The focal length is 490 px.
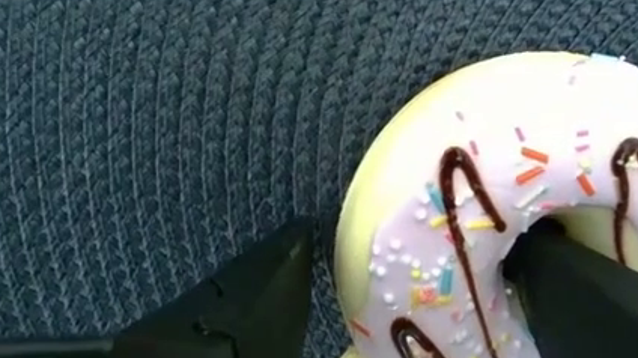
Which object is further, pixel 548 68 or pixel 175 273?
pixel 175 273

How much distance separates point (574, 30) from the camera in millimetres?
102

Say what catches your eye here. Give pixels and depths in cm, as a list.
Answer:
- purple-white donut (551, 167): 8.0 cm

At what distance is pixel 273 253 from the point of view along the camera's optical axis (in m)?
0.085

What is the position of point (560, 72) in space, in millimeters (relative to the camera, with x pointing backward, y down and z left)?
(-81, -19, -43)

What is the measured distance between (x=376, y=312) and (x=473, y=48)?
59 mm

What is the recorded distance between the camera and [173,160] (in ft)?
0.353

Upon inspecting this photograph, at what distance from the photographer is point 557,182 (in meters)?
0.081

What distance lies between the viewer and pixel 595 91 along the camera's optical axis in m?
0.079

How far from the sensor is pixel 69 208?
0.359 ft

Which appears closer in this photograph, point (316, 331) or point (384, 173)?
point (384, 173)

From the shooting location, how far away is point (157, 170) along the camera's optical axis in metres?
0.107

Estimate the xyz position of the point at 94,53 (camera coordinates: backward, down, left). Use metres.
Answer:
(-0.102, -0.025, 0.045)

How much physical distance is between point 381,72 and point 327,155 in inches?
0.84

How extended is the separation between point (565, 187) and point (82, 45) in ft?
0.318

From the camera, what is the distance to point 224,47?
0.335 feet

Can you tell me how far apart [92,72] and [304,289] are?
6.1 centimetres
